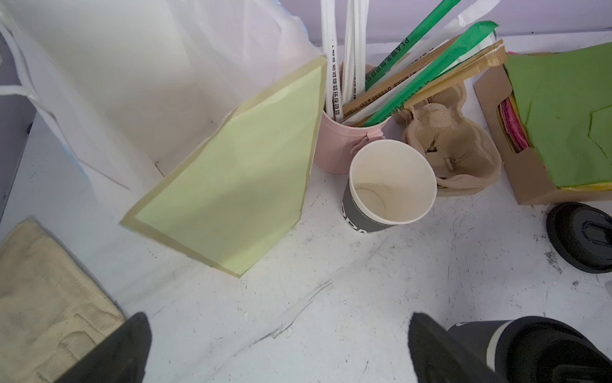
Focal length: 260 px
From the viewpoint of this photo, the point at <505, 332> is 23.8 cm away.
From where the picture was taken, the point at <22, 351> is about 27.7 cm away.
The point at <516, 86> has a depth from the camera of 40.2 cm.
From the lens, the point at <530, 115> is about 39.4 cm away.
